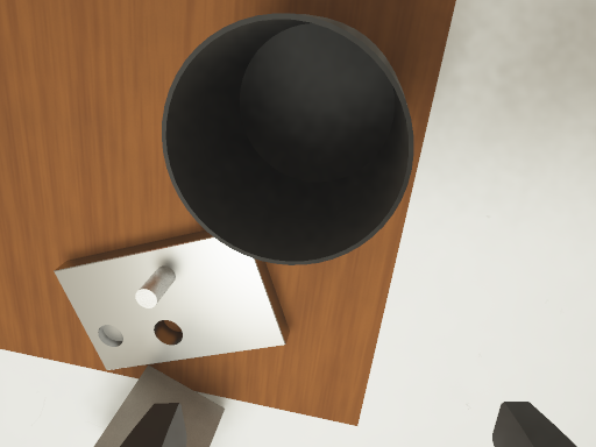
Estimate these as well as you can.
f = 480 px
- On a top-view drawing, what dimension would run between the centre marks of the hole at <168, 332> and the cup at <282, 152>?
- ~16 cm
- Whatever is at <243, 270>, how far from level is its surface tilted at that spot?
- ~0°
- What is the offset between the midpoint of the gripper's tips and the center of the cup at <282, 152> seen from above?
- ~6 cm
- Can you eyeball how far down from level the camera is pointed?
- ~64°
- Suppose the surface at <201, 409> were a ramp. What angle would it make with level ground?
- ~90°
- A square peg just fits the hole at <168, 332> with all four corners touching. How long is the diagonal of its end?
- ~2 cm
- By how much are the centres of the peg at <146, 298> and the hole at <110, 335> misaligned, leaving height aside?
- ~6 cm
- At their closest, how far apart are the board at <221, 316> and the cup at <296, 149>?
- ~3 cm
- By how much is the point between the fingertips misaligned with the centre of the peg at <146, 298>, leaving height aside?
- ~12 cm
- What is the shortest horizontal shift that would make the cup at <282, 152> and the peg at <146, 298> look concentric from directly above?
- ~13 cm
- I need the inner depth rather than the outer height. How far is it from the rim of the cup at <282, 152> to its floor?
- ~8 cm
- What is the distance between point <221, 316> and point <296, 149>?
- ~11 cm
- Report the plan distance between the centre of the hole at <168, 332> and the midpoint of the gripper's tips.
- ~14 cm
